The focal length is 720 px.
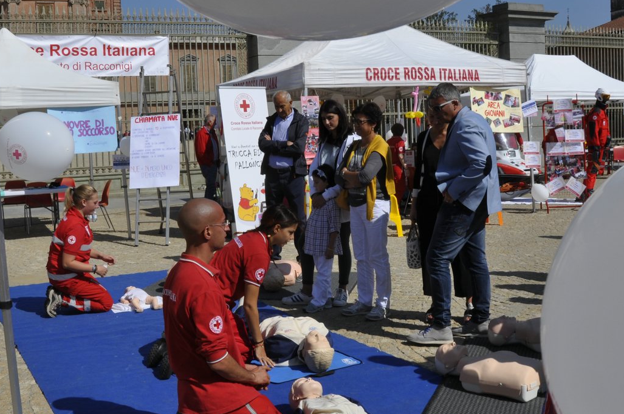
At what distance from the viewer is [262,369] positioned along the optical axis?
3553 mm

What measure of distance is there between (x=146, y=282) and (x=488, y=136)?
4334 mm

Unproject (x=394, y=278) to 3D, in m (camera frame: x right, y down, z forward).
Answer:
(0.86, 0.75, 7.63)

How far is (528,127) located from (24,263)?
10.7 metres

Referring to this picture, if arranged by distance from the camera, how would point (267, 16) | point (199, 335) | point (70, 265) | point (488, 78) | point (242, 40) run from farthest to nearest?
point (242, 40) → point (488, 78) → point (70, 265) → point (199, 335) → point (267, 16)

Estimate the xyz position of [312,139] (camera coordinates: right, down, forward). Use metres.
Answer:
(0.01, -0.94, 9.91)

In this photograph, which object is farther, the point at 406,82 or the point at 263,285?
the point at 406,82

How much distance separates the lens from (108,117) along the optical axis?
10907 millimetres

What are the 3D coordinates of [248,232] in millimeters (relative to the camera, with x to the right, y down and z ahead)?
(-412, 165, 4640)

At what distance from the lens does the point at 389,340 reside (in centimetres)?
537

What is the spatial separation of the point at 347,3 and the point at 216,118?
11.0 metres

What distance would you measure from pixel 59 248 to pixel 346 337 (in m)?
2.82

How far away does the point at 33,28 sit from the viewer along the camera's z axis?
14277 mm

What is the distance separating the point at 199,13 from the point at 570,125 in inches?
460

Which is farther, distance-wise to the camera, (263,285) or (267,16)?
(263,285)

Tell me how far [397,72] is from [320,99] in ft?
7.23

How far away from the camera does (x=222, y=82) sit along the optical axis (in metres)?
16.1

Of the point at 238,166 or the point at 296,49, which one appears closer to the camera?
the point at 238,166

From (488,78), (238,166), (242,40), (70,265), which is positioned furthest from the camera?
(242,40)

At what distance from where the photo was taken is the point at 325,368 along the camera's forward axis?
459 centimetres

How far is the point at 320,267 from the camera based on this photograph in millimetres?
6277

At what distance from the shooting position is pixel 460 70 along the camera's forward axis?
11.0 metres

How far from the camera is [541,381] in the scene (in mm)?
4134
